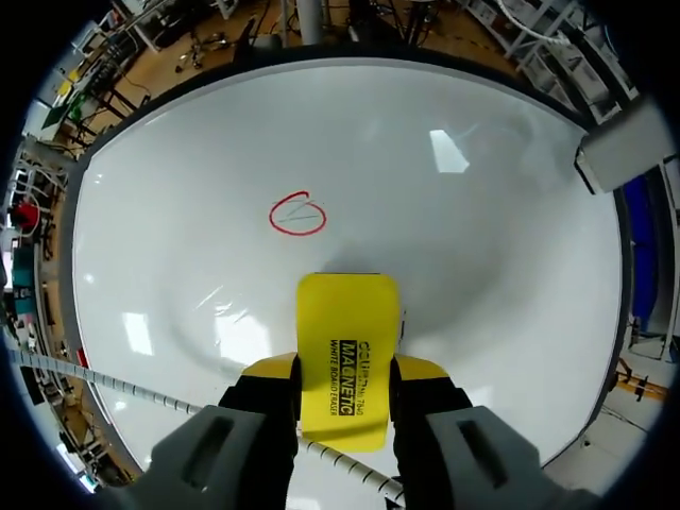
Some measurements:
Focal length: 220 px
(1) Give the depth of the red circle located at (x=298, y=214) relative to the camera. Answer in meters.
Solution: Somewhere near 0.143 m.
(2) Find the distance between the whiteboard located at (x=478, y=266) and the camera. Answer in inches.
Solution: About 5.7 in.
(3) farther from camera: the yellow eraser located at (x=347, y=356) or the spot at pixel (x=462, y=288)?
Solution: The spot at pixel (x=462, y=288) is deeper.
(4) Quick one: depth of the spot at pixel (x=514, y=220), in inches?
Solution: About 5.7 in.
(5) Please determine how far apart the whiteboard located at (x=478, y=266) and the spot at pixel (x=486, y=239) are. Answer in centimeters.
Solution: approx 2.2 cm
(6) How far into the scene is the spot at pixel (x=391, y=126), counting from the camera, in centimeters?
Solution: Roughly 14.7 cm from the viewpoint.
